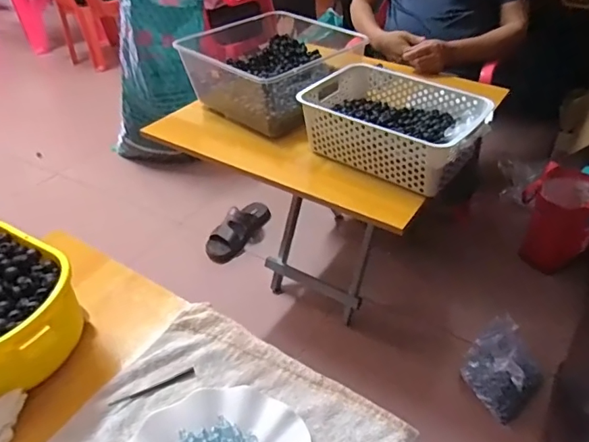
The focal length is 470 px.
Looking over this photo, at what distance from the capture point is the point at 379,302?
3.997 feet

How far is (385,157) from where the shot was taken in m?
0.776

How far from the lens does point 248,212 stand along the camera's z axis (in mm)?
1499

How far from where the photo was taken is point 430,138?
770 mm

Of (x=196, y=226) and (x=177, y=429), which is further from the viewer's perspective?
(x=196, y=226)

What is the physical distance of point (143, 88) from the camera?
160.2cm

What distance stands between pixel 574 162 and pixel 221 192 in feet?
3.833

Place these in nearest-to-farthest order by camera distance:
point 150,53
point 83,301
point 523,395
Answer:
point 83,301
point 523,395
point 150,53

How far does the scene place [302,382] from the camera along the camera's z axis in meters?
0.529

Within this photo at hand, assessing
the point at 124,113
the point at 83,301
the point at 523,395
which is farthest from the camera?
the point at 124,113

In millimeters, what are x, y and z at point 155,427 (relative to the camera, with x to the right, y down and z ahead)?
(-132, 199, 490)

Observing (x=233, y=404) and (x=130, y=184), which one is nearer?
(x=233, y=404)

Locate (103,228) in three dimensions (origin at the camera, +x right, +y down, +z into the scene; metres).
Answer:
(-0.609, 0.019, 1.623)

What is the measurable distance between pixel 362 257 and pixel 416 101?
1.533ft

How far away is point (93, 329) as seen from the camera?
2.029 ft

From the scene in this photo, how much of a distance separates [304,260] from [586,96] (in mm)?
982

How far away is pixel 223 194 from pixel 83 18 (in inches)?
58.75

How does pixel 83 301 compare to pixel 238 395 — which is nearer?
pixel 238 395

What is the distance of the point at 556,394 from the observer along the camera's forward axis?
93.9 cm

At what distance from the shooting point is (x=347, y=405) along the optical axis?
0.505m

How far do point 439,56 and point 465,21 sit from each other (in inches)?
10.00

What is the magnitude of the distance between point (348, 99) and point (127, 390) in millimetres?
654

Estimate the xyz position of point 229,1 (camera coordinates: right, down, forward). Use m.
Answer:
(-0.231, -0.802, 1.709)
